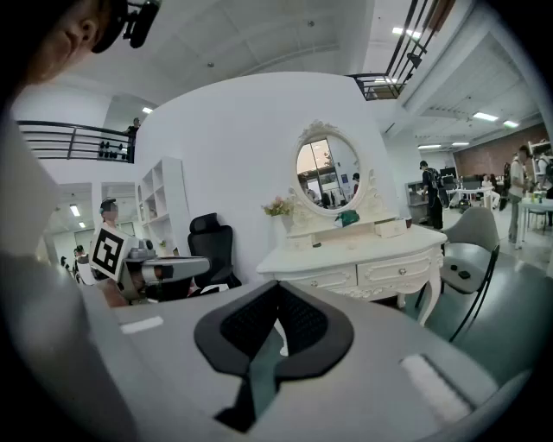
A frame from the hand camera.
range to the point at (x=333, y=159)	87.1 cm
the point at (x=268, y=156) vs the point at (x=349, y=152) nearer camera	The point at (x=349, y=152)
camera-to-point at (x=181, y=232) distance	120.3 cm
